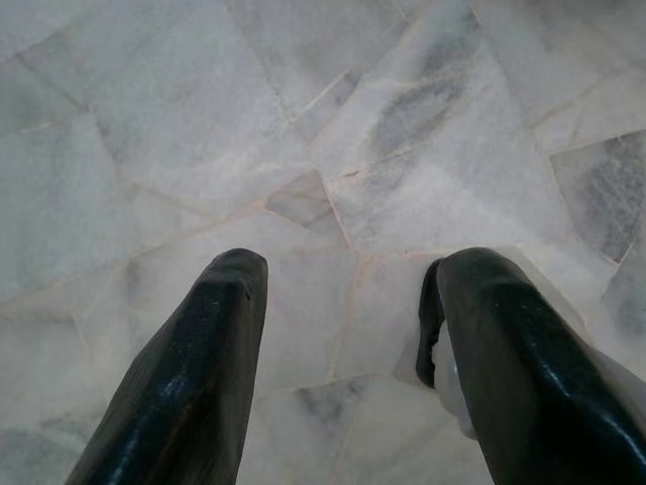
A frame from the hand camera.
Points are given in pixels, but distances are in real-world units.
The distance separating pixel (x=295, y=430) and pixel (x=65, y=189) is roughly 53.3 centimetres.
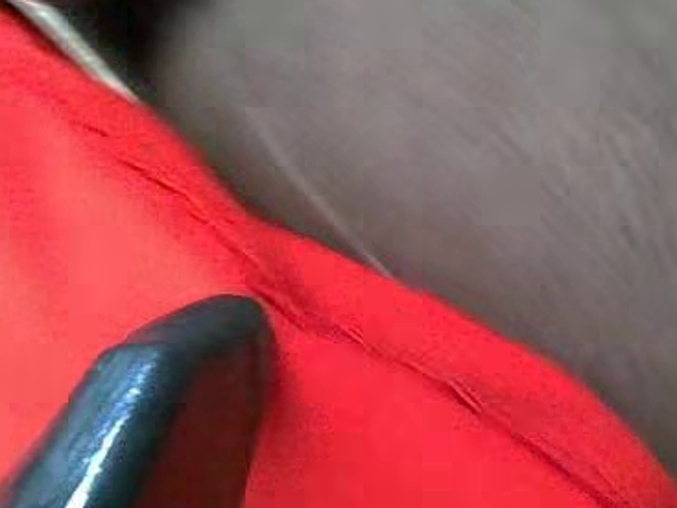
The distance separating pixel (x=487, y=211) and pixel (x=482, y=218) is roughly 0.2 centimetres.
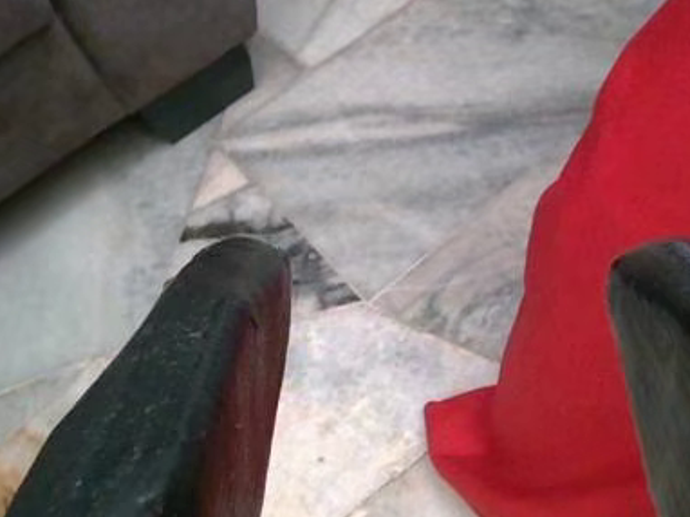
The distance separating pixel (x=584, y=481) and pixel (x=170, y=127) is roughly 59.2 centimetres.
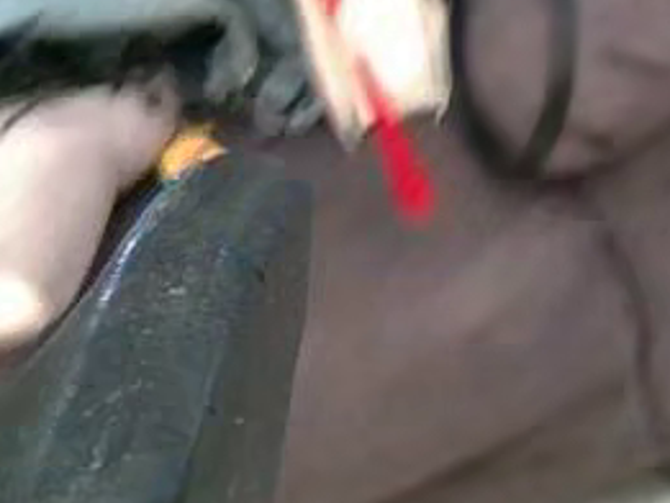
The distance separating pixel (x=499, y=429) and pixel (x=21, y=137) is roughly 42.8 centimetres.
